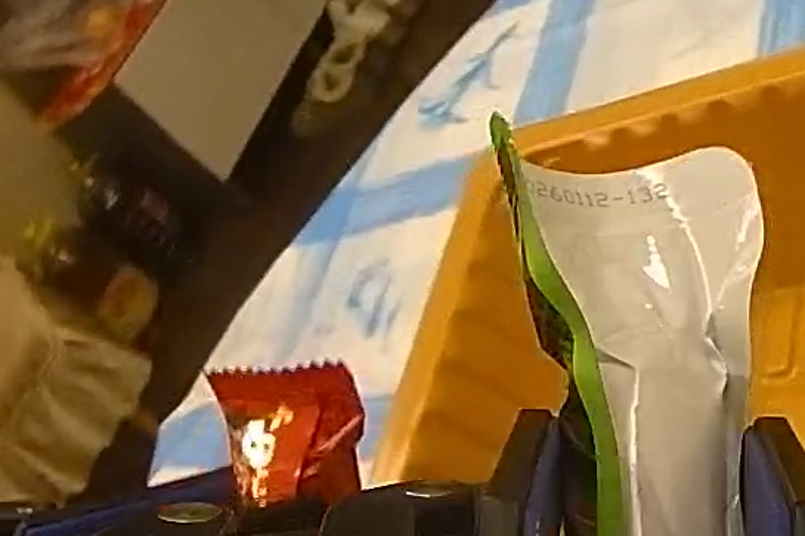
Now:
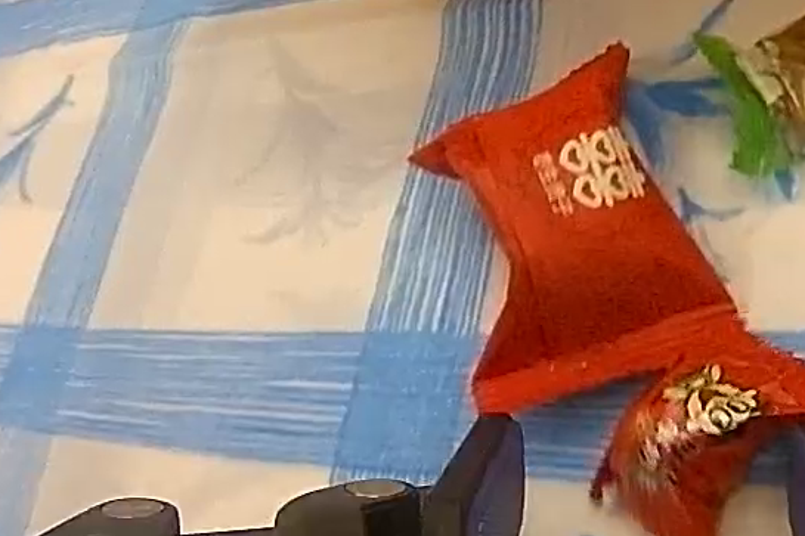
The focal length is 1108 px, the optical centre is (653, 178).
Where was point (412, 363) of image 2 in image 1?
out of view
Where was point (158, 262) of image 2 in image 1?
out of view
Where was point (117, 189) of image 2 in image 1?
out of view
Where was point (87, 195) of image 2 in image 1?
out of view
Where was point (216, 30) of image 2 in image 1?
out of view
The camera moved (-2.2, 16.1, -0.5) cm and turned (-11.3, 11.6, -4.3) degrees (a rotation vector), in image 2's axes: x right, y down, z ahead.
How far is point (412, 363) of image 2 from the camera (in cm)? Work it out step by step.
In image 1: out of view, so can't triangulate
Estimated depth ≈ 21.2 cm
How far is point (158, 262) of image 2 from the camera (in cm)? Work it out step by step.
In image 1: out of view, so can't triangulate
Estimated depth ≈ 25.0 cm
